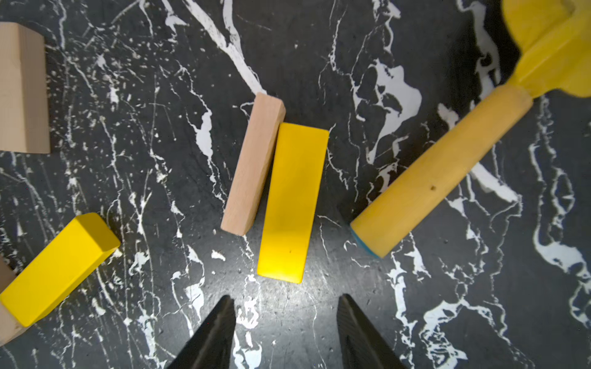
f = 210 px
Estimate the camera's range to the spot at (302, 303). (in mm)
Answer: 149 mm
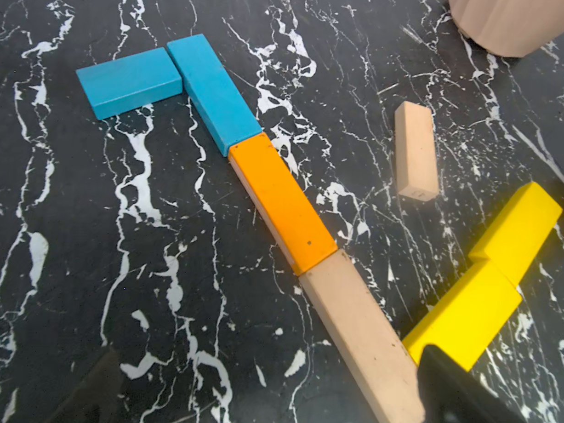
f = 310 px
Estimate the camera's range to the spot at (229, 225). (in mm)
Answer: 193 mm
